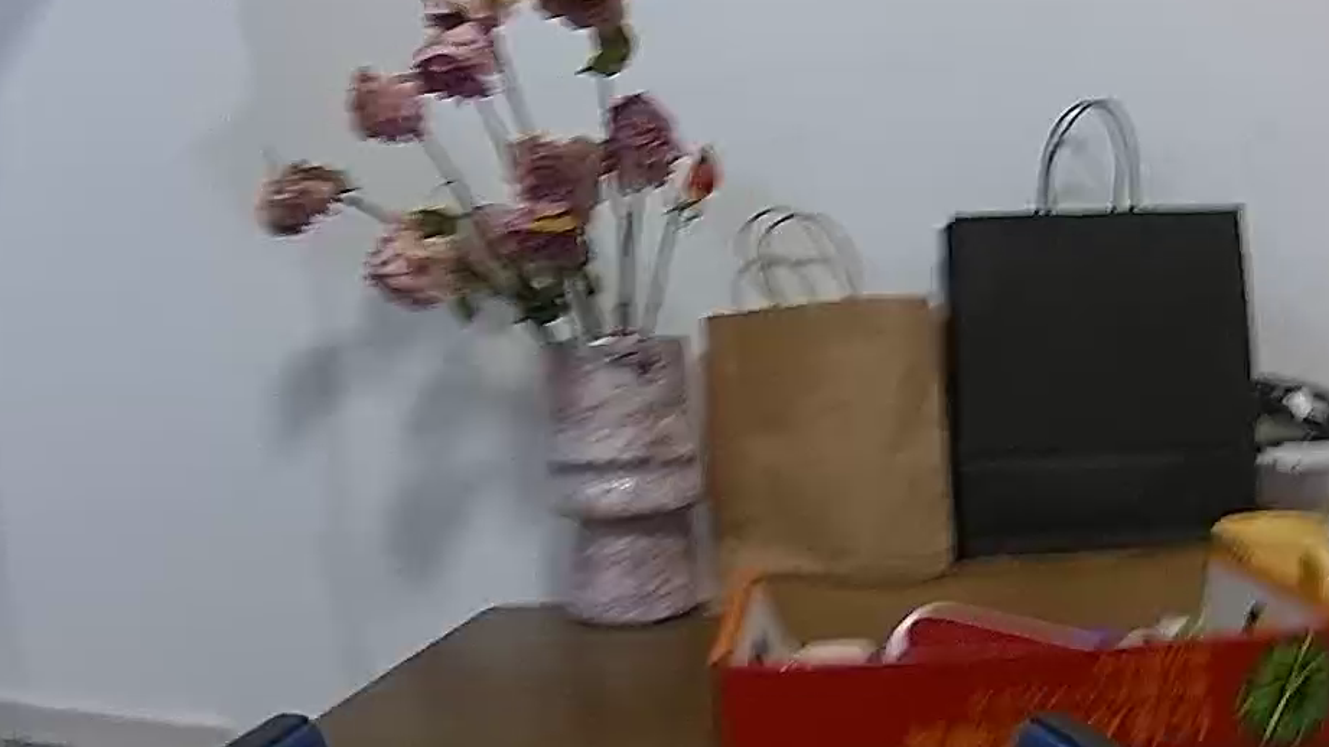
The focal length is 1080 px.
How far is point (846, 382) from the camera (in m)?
0.894
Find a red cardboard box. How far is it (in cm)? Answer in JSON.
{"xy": [1259, 690], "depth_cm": 46.2}
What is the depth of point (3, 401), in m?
1.139
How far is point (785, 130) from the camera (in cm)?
94.2
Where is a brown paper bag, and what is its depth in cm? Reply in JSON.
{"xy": [826, 397], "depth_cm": 89.8}
